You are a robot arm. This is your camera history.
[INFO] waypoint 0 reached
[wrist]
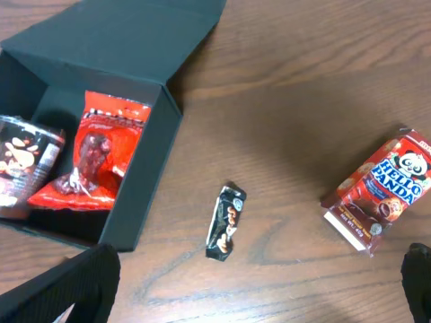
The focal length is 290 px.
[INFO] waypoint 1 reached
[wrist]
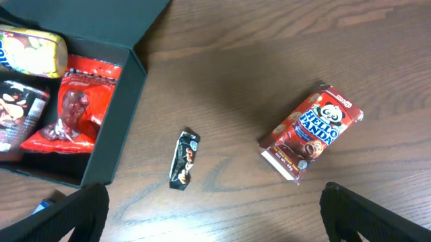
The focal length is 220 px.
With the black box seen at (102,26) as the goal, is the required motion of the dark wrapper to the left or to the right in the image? left
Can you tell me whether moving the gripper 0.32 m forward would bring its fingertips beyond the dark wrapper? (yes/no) yes
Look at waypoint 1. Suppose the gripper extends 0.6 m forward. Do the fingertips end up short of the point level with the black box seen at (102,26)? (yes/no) no
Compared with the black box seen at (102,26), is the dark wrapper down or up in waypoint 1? down
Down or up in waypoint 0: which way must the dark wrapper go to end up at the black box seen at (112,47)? up
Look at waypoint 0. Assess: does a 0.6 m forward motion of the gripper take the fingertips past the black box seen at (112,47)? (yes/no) yes
